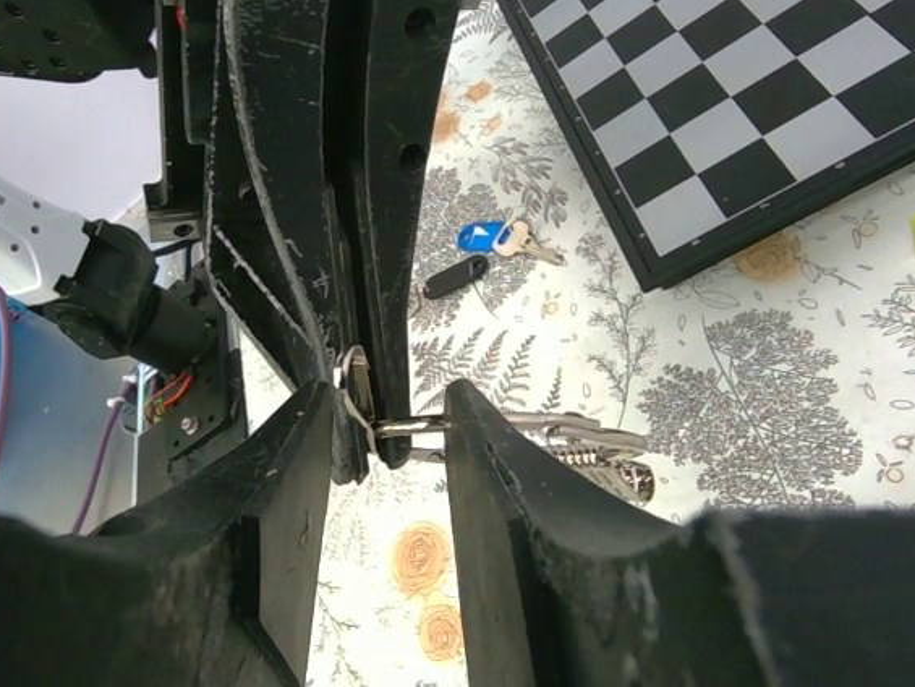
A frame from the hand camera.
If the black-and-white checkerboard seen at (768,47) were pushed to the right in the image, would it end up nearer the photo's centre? No.
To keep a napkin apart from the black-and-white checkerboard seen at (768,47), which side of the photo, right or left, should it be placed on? Left.
